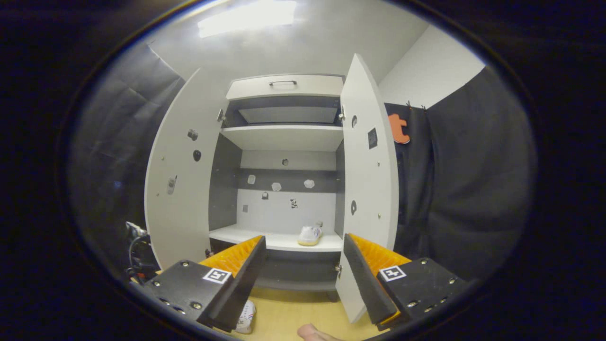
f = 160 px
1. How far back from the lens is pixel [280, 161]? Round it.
81 centimetres
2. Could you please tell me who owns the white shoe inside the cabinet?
Can't tell from the photo
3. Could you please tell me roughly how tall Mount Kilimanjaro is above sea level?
About 5,895 metres
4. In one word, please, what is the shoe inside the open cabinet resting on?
Shelf
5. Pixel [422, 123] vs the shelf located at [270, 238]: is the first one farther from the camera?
Yes
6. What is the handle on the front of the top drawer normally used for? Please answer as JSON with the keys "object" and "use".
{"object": "drawer handle", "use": "pulling the drawer open and pushing it closed"}
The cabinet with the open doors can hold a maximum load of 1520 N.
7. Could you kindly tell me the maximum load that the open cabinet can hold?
1520 N
